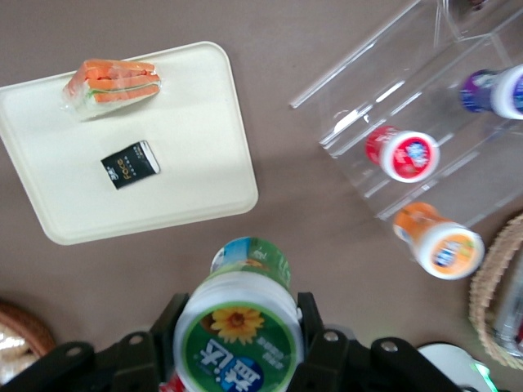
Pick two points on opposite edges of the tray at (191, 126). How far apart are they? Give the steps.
Real size ≈ 38.5 cm
Edge pixels: (17, 172), (242, 123)
Size in pixels = √((242 − 17)² + (172 − 123)²) = 230 px
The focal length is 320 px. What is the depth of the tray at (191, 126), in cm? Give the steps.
Distance = focal length × real size ÷ size in pixels = 320 × 38.5 ÷ 230 = 53.6 cm
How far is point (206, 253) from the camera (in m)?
0.559
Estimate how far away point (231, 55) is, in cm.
46.2
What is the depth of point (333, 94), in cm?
47.5
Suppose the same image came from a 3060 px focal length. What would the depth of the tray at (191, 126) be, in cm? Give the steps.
Distance = focal length × real size ÷ size in pixels = 3060 × 38.5 ÷ 230 = 512.2 cm
